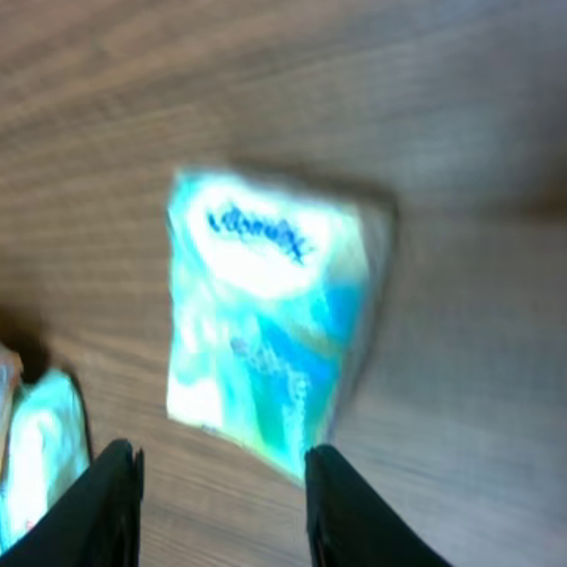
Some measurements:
Give me the in-plane correction for aiming the gripper at the Kleenex pack. I need it in m. Answer in a sentence.
Answer: Relative to where the gripper currently aims, the Kleenex pack lies 0.010 meters to the right and 0.029 meters up.
How far is the Kleenex pack beyond where the jaws currently end, along the gripper axis? I need it in m. Answer in a sentence.
Answer: For the fingertips to be even with the Kleenex pack, the arm must advance 0.039 meters.
